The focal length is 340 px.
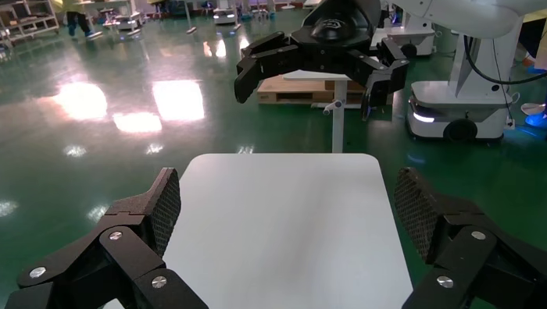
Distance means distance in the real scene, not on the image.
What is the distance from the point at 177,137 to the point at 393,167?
1549 millimetres

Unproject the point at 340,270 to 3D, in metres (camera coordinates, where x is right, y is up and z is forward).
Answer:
(0.129, -0.226, 0.662)

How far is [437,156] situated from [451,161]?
8.4cm

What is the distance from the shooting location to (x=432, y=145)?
2150mm

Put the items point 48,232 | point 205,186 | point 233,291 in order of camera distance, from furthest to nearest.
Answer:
point 48,232
point 205,186
point 233,291

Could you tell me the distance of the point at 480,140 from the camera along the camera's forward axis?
7.141 ft

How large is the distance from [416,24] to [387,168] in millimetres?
2318

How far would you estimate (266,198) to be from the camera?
0.85 meters

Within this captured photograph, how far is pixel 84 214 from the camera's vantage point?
1.89m

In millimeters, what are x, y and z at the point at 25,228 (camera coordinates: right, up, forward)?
(-1371, -408, 1804)

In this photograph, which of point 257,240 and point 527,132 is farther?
point 527,132

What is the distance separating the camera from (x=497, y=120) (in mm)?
2058

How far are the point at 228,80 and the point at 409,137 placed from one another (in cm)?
195.1

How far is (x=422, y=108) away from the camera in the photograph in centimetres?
218.4

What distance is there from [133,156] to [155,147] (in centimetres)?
17.0

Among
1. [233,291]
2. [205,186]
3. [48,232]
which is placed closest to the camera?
[233,291]

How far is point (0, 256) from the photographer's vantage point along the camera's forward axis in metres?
1.64

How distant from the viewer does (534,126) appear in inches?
85.08

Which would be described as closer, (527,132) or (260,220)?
(260,220)

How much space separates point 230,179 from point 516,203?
1508 mm

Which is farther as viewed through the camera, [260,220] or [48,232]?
[48,232]

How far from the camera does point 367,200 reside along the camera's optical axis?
84.4cm

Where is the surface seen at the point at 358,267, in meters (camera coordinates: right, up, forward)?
(0.166, -0.222, 0.669)
